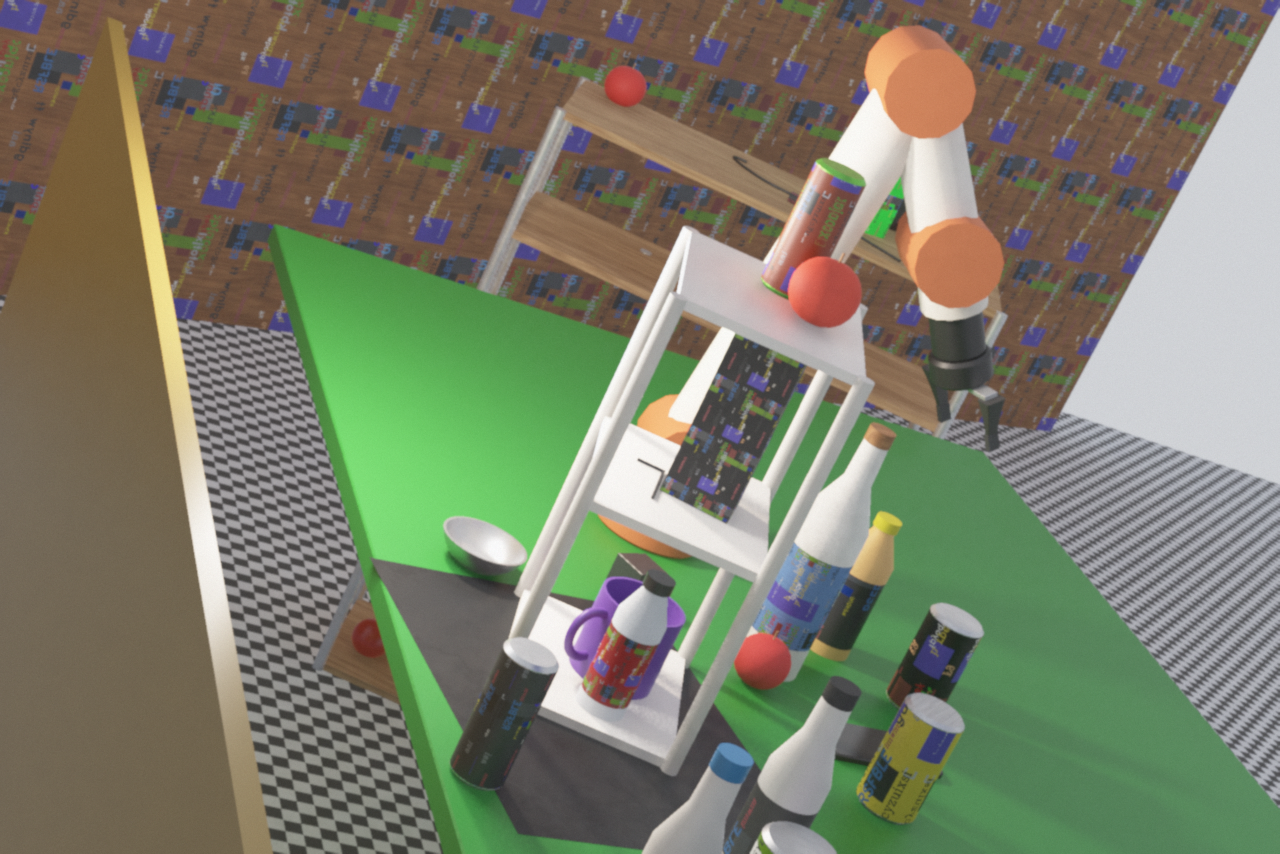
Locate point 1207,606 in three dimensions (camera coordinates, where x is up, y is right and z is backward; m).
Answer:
(-0.503, 1.591, -6.464)

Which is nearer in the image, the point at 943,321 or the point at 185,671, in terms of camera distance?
the point at 185,671

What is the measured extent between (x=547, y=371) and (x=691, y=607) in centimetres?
61.1

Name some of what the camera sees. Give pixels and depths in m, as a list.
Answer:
- can (936, 655): 2.564 m

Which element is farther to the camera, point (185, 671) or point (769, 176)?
point (769, 176)

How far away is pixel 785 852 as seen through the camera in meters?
1.941

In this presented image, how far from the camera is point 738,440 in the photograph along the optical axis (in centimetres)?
221.2

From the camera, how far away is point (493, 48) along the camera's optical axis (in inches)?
207.69

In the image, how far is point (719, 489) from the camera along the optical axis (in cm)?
222.9

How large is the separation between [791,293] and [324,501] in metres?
2.586

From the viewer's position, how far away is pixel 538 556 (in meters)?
2.424

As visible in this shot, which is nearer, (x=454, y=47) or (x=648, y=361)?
(x=648, y=361)

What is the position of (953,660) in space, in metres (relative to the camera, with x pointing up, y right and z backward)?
(-0.260, 0.349, -2.564)

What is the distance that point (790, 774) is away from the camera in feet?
6.548

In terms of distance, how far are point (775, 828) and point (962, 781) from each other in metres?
0.577

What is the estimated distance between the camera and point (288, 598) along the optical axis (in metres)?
4.181

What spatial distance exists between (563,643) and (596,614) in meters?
0.044

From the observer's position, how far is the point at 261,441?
186.95 inches
